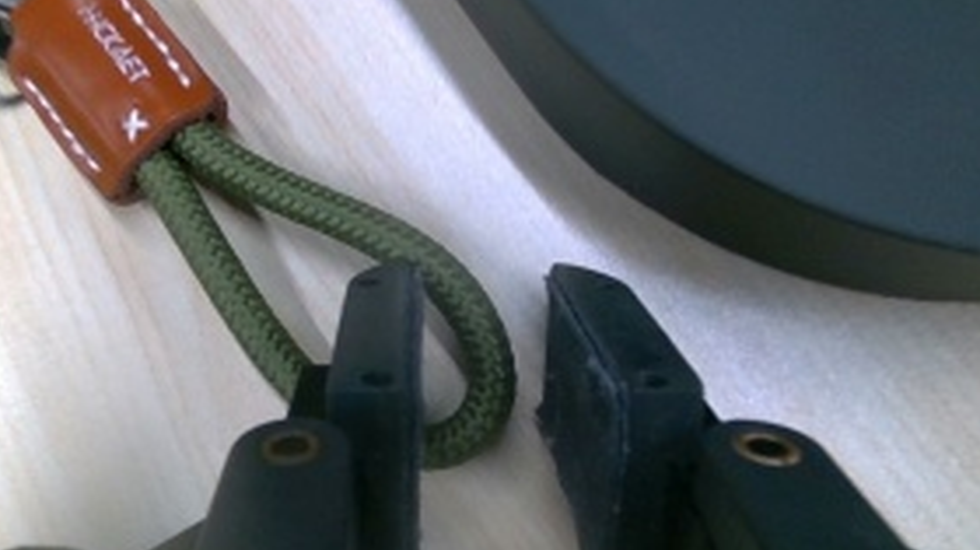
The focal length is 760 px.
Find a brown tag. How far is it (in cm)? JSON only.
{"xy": [113, 85], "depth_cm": 11.9}
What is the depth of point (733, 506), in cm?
6.1
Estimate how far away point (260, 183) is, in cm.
11.8
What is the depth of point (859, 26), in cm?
11.5
